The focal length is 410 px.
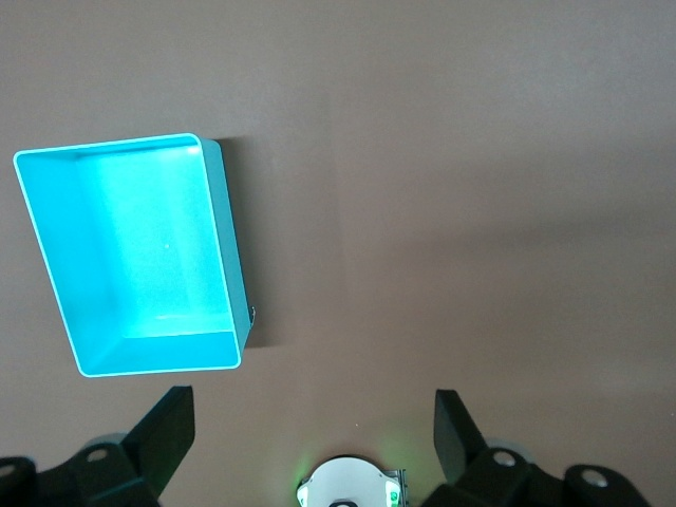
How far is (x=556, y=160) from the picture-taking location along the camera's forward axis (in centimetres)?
57.8

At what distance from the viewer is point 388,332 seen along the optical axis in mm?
661

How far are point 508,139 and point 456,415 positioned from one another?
532mm

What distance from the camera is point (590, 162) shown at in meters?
0.58

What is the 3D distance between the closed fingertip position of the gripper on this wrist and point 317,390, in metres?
0.56

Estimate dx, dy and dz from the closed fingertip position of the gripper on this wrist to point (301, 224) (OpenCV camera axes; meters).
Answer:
(-0.049, -0.113, 0.451)

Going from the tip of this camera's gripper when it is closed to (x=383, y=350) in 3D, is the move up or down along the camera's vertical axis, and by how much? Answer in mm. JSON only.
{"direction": "down", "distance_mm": 88}

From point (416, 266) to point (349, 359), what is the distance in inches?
7.55

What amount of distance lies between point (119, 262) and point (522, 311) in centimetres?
63.9

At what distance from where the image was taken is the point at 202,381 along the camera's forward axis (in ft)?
2.29

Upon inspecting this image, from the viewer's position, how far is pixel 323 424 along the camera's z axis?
71.5cm

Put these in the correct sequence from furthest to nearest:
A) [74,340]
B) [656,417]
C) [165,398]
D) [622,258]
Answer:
[656,417]
[622,258]
[74,340]
[165,398]

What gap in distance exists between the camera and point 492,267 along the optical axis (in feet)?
2.05

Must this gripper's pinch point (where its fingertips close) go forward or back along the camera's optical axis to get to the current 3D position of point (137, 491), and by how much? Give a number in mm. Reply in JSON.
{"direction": "back", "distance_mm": 78}

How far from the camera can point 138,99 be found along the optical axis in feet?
1.88

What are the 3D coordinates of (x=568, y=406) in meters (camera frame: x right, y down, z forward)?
(0.387, 0.252, 0.691)

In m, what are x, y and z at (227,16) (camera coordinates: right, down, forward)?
(-0.151, -0.320, 0.538)

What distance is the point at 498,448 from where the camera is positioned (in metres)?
0.11

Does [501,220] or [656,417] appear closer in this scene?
[501,220]

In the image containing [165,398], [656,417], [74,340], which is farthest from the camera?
[656,417]

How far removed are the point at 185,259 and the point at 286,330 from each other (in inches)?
7.67

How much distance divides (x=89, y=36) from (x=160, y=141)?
0.614 feet

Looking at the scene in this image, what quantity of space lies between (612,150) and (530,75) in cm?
16.0

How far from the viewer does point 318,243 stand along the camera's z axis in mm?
623

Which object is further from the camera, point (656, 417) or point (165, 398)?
point (656, 417)

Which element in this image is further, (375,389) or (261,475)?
(261,475)

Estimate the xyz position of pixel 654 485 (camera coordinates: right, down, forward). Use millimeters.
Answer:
(561, 408, 731)
